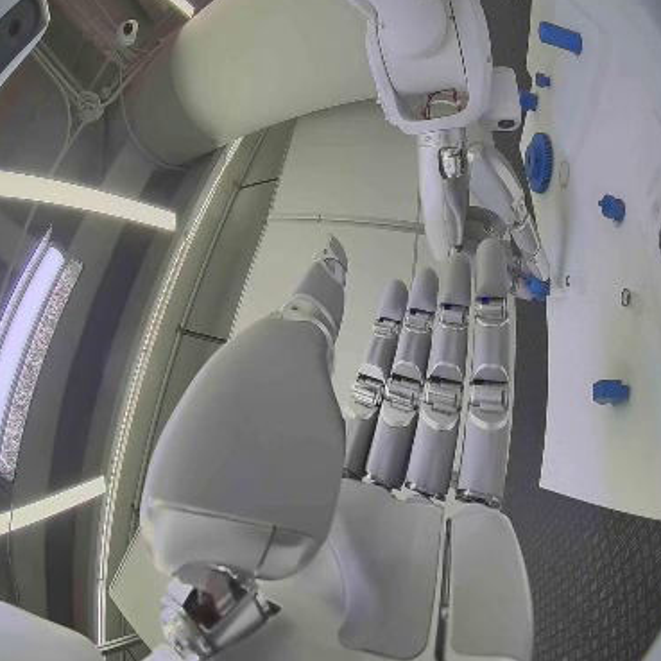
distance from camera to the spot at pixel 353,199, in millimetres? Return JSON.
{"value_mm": 1199}
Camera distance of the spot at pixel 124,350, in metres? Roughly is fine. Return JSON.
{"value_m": 1.33}
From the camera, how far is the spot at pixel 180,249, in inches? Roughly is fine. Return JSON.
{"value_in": 59}
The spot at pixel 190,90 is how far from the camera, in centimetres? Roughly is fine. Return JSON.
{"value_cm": 111}
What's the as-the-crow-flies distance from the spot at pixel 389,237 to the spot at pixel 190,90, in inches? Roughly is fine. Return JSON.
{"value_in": 58}
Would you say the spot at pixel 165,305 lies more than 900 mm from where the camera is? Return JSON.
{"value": true}
